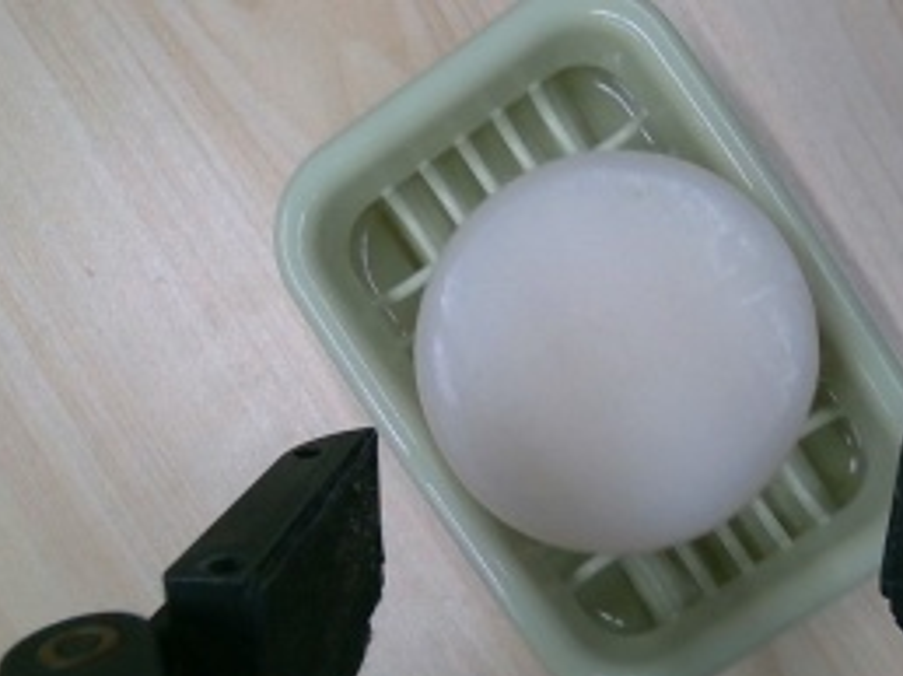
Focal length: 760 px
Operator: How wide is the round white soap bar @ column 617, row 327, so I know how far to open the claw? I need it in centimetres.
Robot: Just about 6.2 cm.
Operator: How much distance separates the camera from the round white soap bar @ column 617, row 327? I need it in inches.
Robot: 4.5 in or so.
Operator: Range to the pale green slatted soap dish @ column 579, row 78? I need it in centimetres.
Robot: I'd say 14.8 cm.
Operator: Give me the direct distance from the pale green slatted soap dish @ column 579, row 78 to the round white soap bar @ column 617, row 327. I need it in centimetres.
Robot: Estimated: 6.4 cm.
